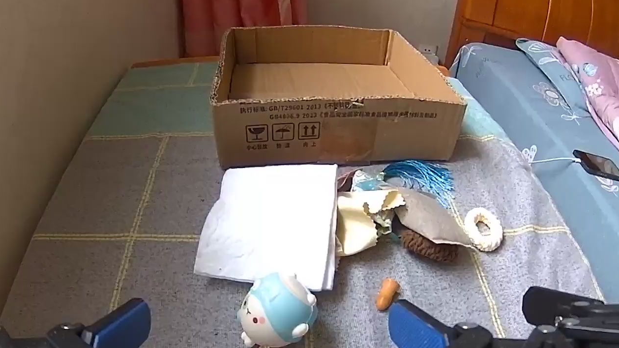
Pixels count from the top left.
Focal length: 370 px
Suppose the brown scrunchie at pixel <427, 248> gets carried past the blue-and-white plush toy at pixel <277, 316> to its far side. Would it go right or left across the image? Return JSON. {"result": "left"}
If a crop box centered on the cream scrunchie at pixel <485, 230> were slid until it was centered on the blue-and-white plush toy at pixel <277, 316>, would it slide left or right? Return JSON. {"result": "left"}
